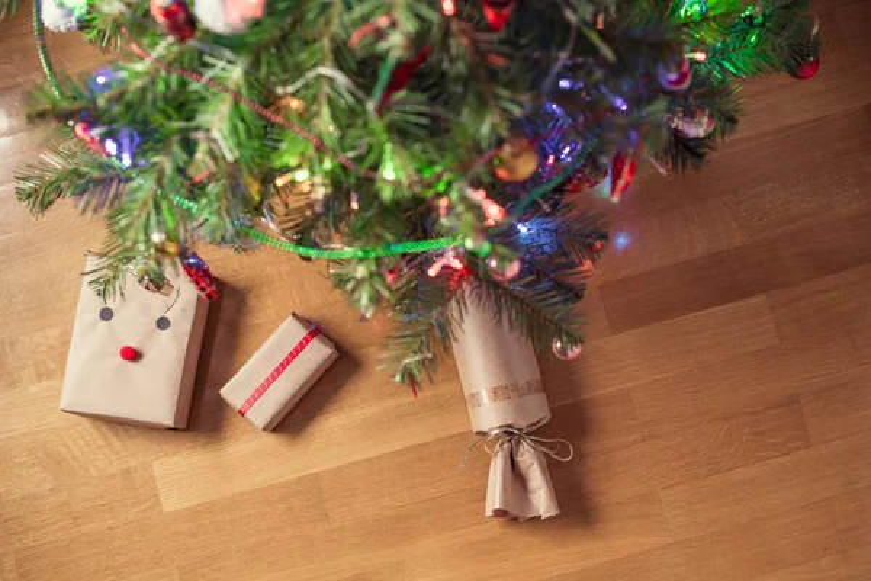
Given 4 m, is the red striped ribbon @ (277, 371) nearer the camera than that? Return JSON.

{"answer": true}

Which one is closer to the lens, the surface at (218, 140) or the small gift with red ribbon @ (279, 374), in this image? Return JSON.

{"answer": "surface at (218, 140)"}

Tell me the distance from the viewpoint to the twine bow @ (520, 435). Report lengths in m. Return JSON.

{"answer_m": 1.696}

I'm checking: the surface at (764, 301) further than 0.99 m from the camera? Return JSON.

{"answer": true}

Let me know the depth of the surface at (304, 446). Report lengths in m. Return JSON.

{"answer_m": 1.759}

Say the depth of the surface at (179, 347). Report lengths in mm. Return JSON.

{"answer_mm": 1713}

